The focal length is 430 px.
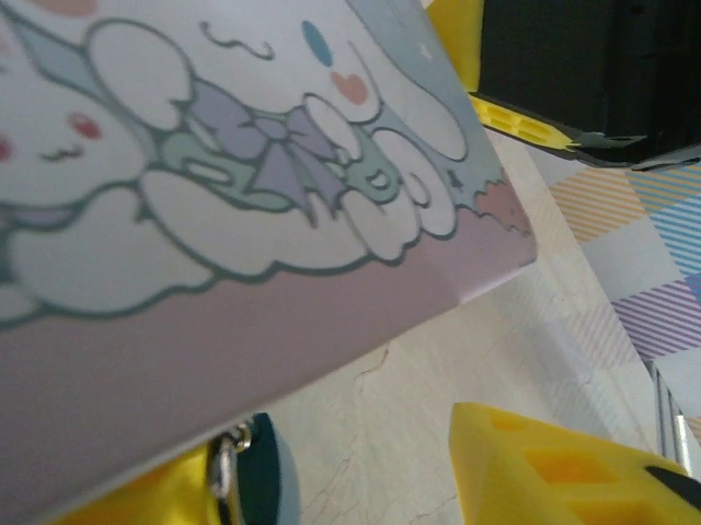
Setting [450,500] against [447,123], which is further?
[450,500]

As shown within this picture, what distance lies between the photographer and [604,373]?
1.226 ft

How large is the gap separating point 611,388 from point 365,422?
12.92 inches

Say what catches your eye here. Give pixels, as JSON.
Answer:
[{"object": "padlock", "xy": [261, 473]}]

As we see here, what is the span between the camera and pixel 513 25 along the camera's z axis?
11.4cm

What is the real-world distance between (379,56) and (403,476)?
132 mm

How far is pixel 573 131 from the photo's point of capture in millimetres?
116

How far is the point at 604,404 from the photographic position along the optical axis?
1.119 ft

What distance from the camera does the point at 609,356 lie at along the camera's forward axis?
0.414 meters

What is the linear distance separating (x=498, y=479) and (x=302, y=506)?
0.069 meters

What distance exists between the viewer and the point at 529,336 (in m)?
0.284

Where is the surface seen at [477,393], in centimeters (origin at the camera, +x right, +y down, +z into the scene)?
(6.4, 6.2, 20.5)

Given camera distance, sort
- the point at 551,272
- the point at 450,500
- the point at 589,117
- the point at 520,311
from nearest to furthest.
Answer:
the point at 589,117 < the point at 450,500 < the point at 520,311 < the point at 551,272

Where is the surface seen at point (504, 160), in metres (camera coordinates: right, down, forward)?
(0.160, -0.104, 0.428)

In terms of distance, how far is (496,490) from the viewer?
67mm

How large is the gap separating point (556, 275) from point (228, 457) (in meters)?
0.386

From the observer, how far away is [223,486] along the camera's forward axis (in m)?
0.078

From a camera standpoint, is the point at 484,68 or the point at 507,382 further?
the point at 507,382
